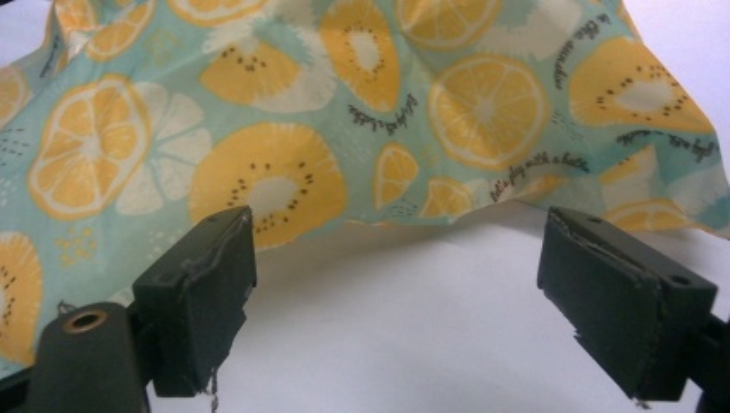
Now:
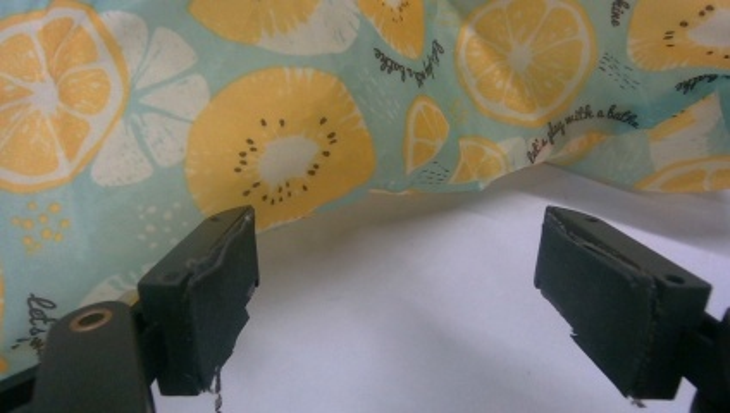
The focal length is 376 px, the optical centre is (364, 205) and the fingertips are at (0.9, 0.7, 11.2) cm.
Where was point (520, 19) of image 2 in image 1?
[483, 79]
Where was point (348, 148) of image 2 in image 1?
[323, 187]
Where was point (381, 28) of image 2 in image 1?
[355, 88]
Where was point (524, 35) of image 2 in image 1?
[487, 91]
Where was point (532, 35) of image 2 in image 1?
[494, 92]
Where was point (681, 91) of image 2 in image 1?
[621, 143]
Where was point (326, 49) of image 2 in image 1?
[306, 107]
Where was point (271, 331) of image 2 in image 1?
[265, 351]
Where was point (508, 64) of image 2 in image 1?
[473, 116]
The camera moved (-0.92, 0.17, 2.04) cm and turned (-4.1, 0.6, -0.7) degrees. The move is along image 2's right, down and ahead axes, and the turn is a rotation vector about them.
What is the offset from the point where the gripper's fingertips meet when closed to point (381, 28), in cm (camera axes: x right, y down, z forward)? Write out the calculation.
In image 1: (355, 88)
Lens distortion: small
Without the rotation = (355, 88) rotated by (4.1, -0.6, 0.7) degrees = (352, 58)
Parallax in y = 58 - 28 = 30 px
Pixels from centre = 58 - 205 = -147 px
Depth = (focal length * move down - pixels from centre * move ahead) / parallax = (376 * 0.17 - (-147) * 2.04) / 30 = (63.92 - (-299.88)) / 30 = 363.8 / 30 = 12.1 cm
Right of the camera = (x - centre x) * depth / focal length = (381 - 364) * 12.1 / 376 = 0.5 cm
Down from the camera = (y - centre y) * depth / focal length = (28 - 205) * 12.1 / 376 = -5.7 cm
From the fingertips = (right, down, depth) - fingertips = (0.5, -5.7, 12.1) - (0.9, 0.7, 11.2) = (-0.4, -6.4, 0.9) cm
Would the fingertips close on that exact spot? no
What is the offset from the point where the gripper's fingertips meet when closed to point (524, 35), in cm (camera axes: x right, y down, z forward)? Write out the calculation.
In image 1: (487, 91)
Lens distortion: small
Without the rotation = (487, 91) rotated by (4.1, -0.6, 0.7) degrees = (487, 63)
Parallax in x = 487 - 524 = -37 px
Pixels from centre = 487 - 364 = 123 px
Depth = (focal length * move right - pixels from centre * move ahead) / parallax = (376 * (-0.92) - 123 * 2.04) / (-37) = (-345.92 - 250.92) / (-37) = -596.84 / (-37) = 16.1 cm
Right of the camera = (x - centre x) * depth / focal length = (524 - 364) * 16.1 / 376 = 6.9 cm
Down from the camera = (y - centre y) * depth / focal length = (35 - 205) * 16.1 / 376 = -7.3 cm
From the fingertips = (right, down, depth) - fingertips = (6.9, -7.3, 16.1) - (0.9, 0.7, 11.2) = (6.0, -8.0, 4.9) cm
Would the fingertips close on that exact spot? no
